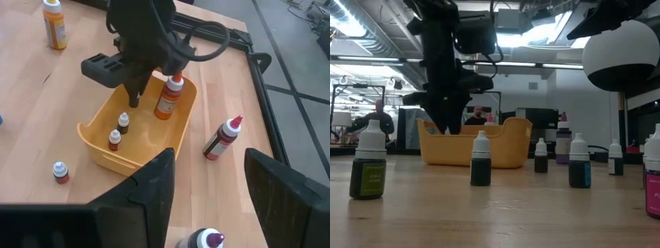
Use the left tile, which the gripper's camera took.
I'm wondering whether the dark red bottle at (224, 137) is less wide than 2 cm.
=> no
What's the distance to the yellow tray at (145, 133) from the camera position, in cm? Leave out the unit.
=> 41.6
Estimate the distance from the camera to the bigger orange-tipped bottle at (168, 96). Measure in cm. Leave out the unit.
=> 39.8
